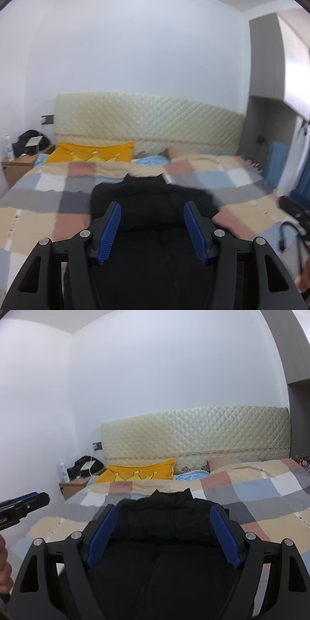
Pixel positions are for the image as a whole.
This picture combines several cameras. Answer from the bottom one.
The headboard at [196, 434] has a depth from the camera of 111 centimeters.
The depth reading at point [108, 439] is 135 centimeters.
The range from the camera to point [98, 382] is 130 centimeters.
